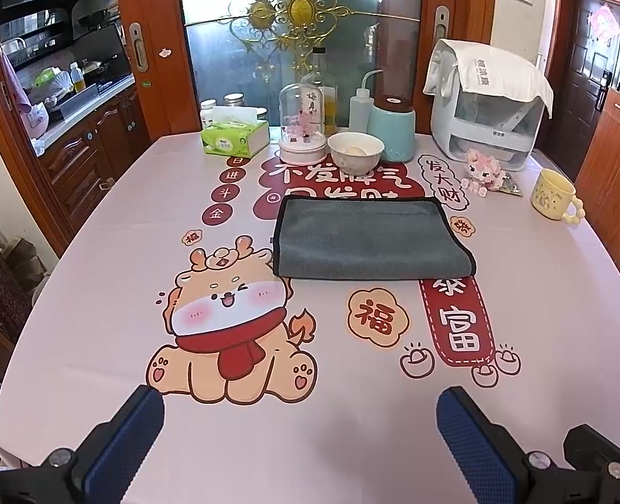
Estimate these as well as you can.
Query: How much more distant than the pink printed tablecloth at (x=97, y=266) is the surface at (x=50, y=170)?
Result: 629 mm.
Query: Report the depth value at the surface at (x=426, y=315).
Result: 406 mm.
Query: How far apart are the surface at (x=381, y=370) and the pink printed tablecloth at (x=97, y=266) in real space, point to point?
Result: 482 mm.
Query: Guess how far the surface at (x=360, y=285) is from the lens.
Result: 444 mm.
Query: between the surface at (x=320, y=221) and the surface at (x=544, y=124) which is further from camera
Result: The surface at (x=544, y=124).
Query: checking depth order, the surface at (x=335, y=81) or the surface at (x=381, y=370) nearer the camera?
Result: The surface at (x=381, y=370).
